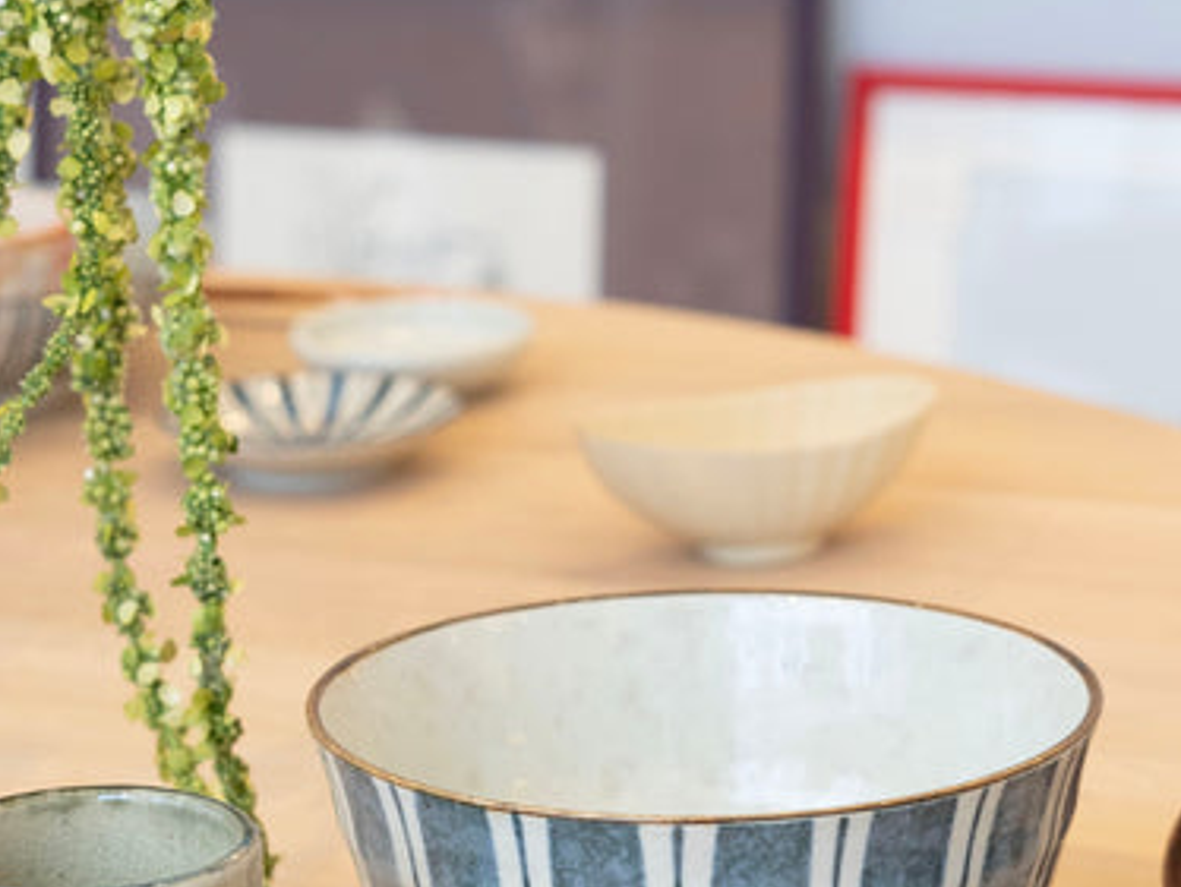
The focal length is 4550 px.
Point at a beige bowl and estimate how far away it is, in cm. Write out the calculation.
Location: (759, 459)
Edge pixels: (604, 484), (917, 434)
Size in pixels = sqrt((917 - 604)^2 + (484 - 434)^2) = 317 px
Real size: about 8.9 cm
Depth = focal length * real size / size in pixels = 4550 * 8.9 / 317 = 127.7 cm
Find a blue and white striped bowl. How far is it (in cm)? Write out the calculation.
Location: (705, 831)
Edge pixels: (352, 838), (1065, 825)
Size in pixels = sqrt((1065 - 352)^2 + (838 - 825)^2) = 713 px
Real size: about 13.5 cm
Depth = focal length * real size / size in pixels = 4550 * 13.5 / 713 = 86.2 cm
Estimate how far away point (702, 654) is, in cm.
97.5
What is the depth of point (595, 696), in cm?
96.7
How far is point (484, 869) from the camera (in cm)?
83.3
